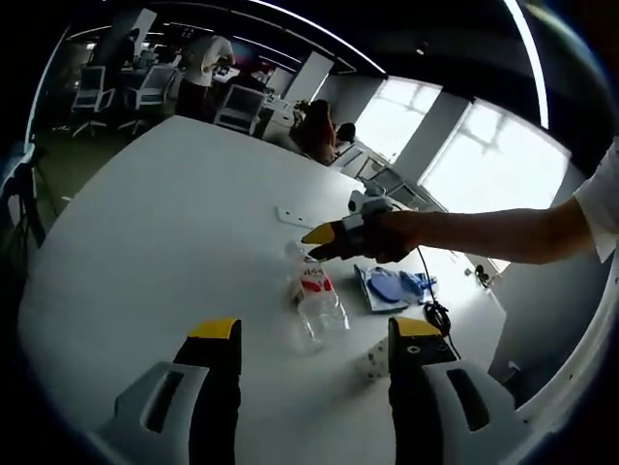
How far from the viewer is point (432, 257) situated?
0.88 meters

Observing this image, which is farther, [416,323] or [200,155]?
[200,155]

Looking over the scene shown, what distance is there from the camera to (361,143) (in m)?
3.85

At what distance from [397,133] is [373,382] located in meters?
3.84

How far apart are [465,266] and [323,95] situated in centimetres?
644.4

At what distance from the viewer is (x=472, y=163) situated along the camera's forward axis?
6.571ft

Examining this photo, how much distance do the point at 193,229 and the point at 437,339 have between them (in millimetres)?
347

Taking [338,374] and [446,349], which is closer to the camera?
[446,349]

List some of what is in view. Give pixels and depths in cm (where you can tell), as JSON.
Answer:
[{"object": "white table", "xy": [164, 232], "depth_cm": 25.5}, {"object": "black cable", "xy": [435, 312]}, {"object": "clear plastic bottle", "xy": [312, 293]}, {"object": "white power strip", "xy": [300, 217], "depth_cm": 50.6}]

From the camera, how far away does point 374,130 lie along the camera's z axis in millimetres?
3709

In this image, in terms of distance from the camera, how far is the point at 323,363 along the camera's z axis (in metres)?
0.24

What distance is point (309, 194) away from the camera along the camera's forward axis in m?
0.65

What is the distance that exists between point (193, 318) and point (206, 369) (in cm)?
18.2

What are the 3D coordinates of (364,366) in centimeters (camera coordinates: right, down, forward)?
(7.3, 20.0, 24.7)

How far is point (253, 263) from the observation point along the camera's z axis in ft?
1.04

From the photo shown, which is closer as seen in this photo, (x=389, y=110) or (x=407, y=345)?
(x=407, y=345)

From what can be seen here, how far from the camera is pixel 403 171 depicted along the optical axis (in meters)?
2.91

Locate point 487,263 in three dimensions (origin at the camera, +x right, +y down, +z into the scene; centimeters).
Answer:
(198.4, 37.6, 168.9)
